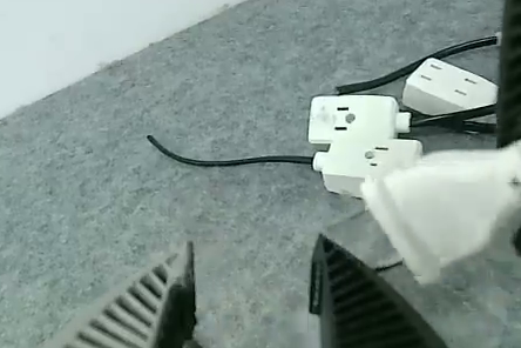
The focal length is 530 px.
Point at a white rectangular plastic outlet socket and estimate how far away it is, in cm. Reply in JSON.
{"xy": [365, 116], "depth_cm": 29.5}
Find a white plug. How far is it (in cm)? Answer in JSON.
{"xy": [441, 87], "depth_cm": 29.8}
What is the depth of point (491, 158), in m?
0.095
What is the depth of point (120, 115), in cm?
39.4
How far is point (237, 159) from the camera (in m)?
0.323
